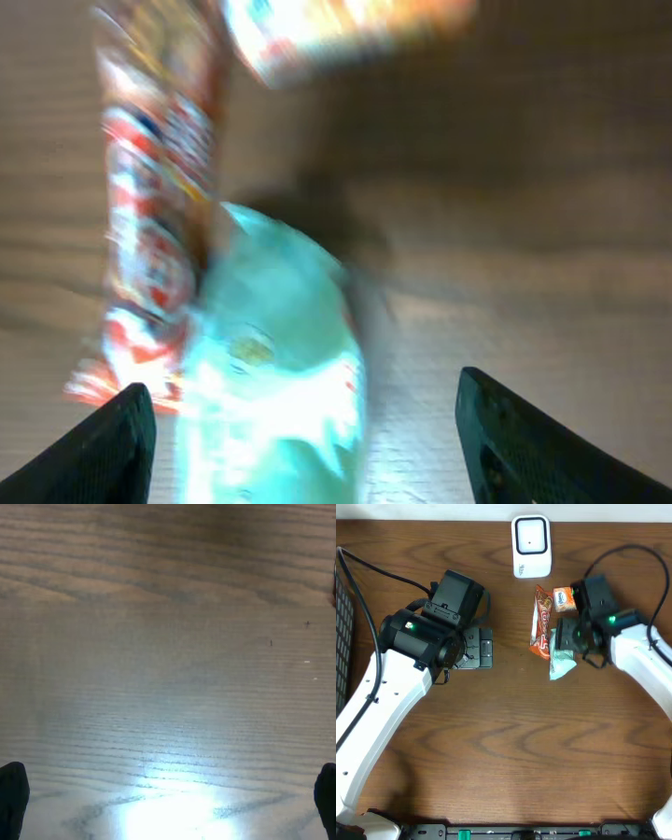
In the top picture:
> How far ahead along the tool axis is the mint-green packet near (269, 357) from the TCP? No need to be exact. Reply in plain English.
About 4 cm along the axis.
